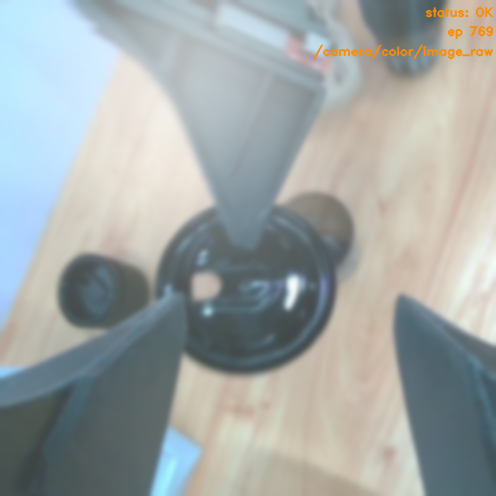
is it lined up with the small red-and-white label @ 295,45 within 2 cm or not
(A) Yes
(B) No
(B)

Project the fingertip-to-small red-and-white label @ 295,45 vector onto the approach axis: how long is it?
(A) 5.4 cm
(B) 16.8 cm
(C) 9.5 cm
(C)

